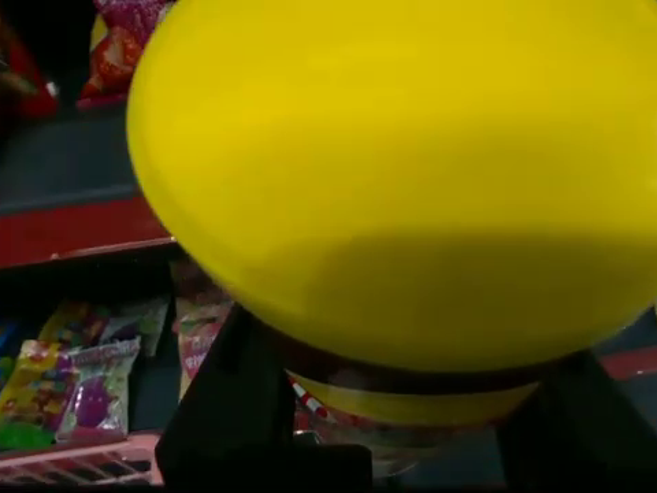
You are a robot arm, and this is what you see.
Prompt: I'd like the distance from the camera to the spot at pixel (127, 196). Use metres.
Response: 0.346

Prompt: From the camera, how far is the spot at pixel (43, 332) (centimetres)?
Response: 79.1

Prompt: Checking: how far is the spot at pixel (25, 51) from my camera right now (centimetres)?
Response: 48.9

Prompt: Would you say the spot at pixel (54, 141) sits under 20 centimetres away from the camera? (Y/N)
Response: N.

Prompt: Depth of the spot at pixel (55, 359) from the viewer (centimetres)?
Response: 75.2

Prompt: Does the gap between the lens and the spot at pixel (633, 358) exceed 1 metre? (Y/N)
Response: N.

